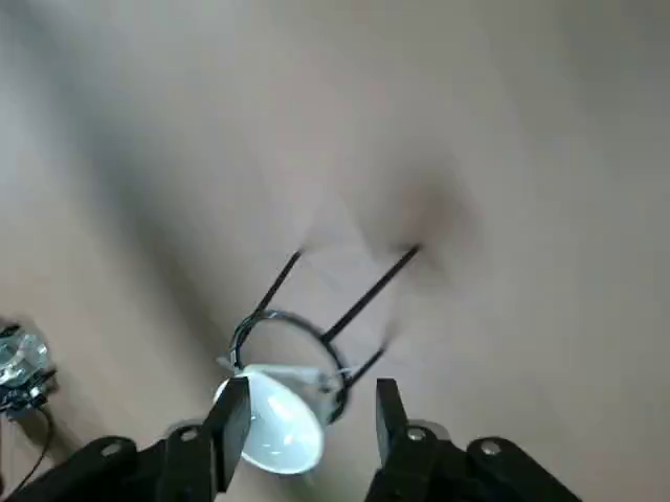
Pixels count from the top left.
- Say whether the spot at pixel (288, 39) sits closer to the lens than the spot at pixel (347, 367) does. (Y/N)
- Y
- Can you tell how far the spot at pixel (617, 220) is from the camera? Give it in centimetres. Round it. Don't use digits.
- twenty-five centimetres
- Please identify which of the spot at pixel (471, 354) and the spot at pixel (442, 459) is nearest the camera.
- the spot at pixel (442, 459)
